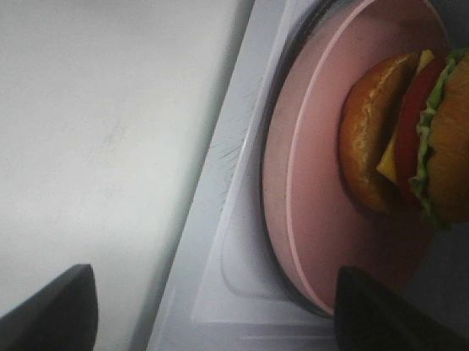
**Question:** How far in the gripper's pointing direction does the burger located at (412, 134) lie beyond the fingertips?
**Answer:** 5.3 in

